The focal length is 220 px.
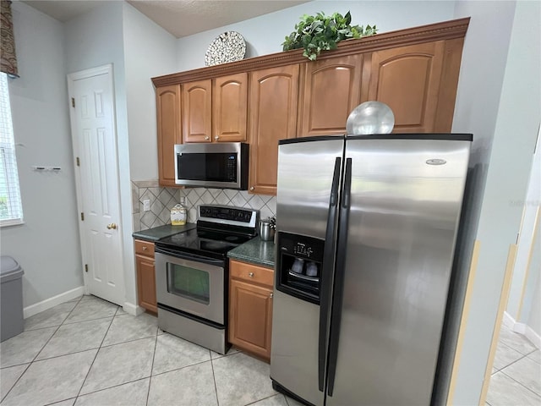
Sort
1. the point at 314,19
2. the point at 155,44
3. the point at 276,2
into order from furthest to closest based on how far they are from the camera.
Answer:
1. the point at 155,44
2. the point at 276,2
3. the point at 314,19

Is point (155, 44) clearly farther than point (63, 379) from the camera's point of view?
Yes

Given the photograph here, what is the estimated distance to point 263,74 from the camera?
72.8 inches

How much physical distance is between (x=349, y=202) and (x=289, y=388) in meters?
1.31

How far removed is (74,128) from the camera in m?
2.45

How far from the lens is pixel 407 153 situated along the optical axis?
3.29 feet

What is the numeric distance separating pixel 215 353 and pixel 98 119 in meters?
2.52

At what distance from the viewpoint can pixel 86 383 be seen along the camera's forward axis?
63.3 inches

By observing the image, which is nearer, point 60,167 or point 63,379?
point 63,379

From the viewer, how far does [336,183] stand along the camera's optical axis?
1.15 metres

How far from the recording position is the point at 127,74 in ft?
6.80

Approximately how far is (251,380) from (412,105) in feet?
7.33

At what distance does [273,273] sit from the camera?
5.32 ft

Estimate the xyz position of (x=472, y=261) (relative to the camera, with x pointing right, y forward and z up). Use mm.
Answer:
(887, 983, -257)

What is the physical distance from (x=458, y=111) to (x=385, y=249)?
0.98 m

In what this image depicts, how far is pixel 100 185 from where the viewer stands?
7.84 ft

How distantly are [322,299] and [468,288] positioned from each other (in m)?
0.66

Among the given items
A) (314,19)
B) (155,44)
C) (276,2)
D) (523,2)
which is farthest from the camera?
(155,44)

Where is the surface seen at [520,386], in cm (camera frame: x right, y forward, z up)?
(170, 153, -125)

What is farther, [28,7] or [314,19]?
[28,7]

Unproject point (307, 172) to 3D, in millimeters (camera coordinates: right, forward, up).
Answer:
(208, 1271, 175)

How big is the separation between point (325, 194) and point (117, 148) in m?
2.13

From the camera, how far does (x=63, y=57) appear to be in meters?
2.38
